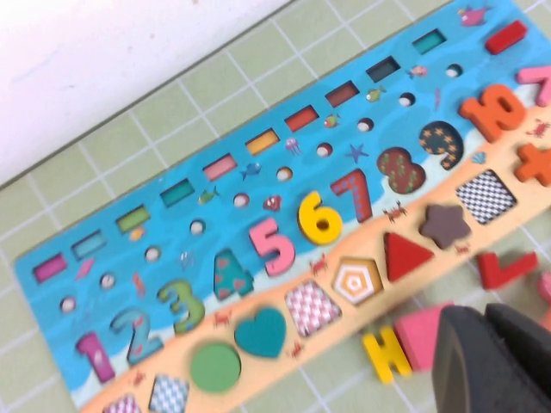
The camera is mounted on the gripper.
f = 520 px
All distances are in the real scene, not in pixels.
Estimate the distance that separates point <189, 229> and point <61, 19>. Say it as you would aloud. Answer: seven inches
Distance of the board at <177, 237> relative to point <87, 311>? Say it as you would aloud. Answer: three inches
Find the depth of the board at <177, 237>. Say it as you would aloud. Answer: sixteen inches
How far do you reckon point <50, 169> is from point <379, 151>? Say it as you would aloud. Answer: ten inches
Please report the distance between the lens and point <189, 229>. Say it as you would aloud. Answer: sixteen inches
